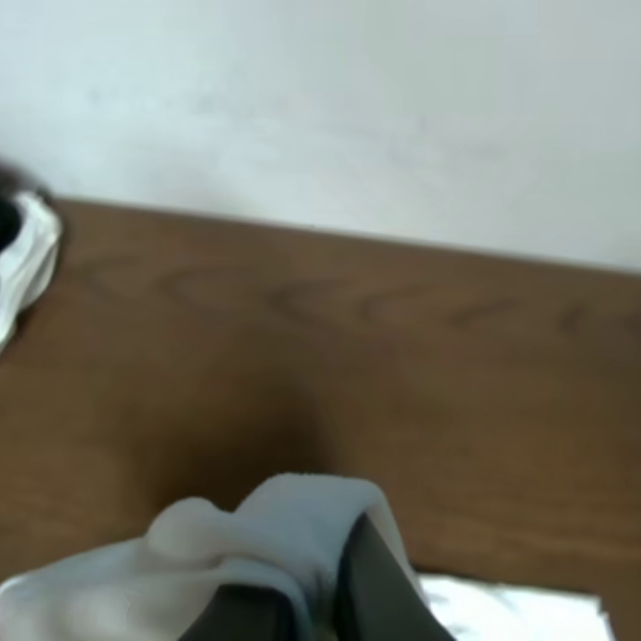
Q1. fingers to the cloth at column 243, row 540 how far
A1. 21 mm

